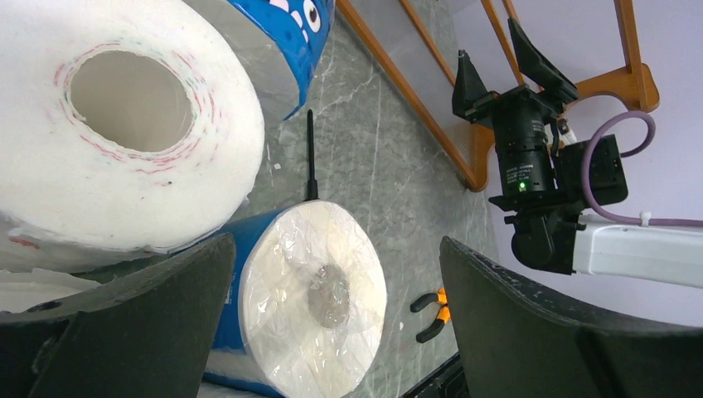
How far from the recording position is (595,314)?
0.236 ft

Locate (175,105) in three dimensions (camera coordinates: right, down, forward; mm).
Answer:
(-70, -38, 141)

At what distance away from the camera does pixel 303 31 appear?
0.225 meters

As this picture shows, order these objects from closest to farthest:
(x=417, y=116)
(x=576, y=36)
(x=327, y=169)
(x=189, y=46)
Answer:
(x=189, y=46) → (x=327, y=169) → (x=417, y=116) → (x=576, y=36)

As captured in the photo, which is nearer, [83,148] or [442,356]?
[83,148]

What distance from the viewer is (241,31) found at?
0.201 meters

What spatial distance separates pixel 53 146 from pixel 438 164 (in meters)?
0.556

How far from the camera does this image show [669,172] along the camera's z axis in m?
0.613

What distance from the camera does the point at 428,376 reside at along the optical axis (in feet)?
1.501

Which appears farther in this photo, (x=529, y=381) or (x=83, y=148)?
(x=83, y=148)

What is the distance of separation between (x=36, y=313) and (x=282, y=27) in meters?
0.188

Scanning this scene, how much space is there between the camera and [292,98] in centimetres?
23.7

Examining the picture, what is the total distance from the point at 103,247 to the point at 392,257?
36.1 centimetres

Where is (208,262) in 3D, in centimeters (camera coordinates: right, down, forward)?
(-4.8, 2.1, 12.1)

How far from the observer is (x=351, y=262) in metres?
0.220

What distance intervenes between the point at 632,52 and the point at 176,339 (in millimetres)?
615

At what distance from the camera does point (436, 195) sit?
579 millimetres
